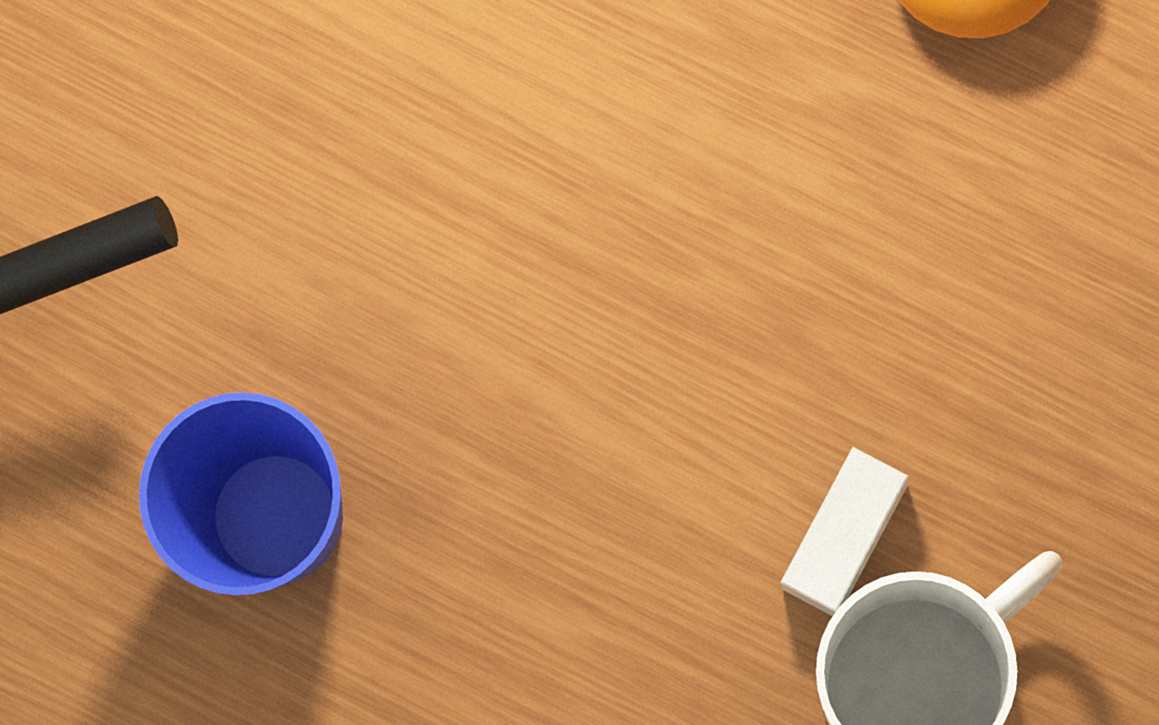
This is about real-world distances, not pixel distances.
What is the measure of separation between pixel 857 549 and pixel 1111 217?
0.594 ft

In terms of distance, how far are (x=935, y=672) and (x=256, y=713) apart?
0.924 feet

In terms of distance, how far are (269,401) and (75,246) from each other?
0.098 meters

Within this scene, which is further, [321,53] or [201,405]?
[321,53]

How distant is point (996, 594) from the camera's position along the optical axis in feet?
5.201

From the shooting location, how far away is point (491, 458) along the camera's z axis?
1.703 m

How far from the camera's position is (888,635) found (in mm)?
1677

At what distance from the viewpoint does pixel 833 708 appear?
1.675m

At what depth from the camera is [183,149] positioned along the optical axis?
5.676ft

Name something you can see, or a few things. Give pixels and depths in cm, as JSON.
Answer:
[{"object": "box", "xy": [845, 532], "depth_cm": 165.0}]

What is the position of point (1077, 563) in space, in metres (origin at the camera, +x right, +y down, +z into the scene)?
(0.205, 0.083, 1.679)

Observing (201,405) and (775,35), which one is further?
(775,35)

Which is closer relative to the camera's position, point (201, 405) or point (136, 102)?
point (201, 405)

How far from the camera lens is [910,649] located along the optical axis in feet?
5.498

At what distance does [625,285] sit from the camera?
1.708 m

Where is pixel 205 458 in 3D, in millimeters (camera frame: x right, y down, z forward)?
(-153, 39, 1666)

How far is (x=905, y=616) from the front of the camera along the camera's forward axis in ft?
5.504

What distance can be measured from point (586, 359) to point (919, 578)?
0.668 ft
